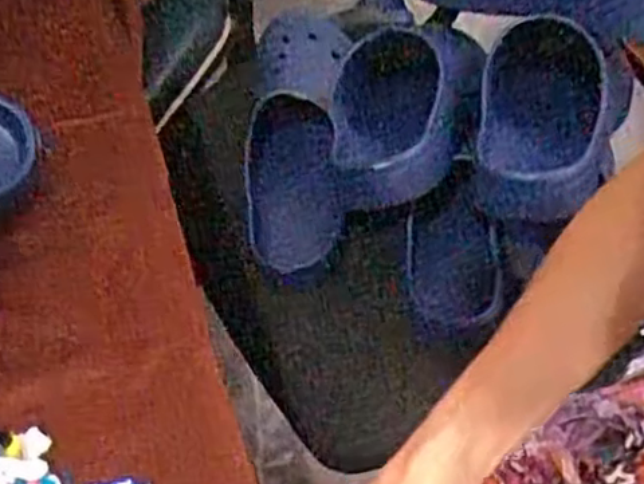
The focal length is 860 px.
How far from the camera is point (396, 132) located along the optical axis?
764 mm

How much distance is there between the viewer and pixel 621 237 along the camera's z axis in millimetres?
429

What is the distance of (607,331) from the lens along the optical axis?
419mm

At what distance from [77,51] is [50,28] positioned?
0.041 m

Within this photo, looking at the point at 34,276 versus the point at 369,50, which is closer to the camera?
the point at 34,276

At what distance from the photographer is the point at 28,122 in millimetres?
607

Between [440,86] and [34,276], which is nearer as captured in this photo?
[34,276]

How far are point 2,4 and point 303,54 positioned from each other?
0.341 meters

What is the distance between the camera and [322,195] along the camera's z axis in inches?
29.93

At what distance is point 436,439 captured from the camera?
1.256 feet

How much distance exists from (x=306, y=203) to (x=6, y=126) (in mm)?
269

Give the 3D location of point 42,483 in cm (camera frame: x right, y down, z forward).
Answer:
(-16.0, 13.8, 47.3)

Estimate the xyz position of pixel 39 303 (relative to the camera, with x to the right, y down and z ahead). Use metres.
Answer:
(-0.186, 0.040, 0.552)

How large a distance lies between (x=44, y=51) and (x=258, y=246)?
0.398 m

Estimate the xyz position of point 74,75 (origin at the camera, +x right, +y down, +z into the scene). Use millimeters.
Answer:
(-294, -197, 1020)

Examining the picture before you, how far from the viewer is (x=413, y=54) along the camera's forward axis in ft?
2.665

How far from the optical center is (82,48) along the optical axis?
0.995 metres

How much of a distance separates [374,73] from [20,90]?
1.487 ft

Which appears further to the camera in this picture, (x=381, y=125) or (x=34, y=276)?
(x=381, y=125)

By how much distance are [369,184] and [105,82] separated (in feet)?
1.384

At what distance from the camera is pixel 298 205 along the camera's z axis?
761 millimetres
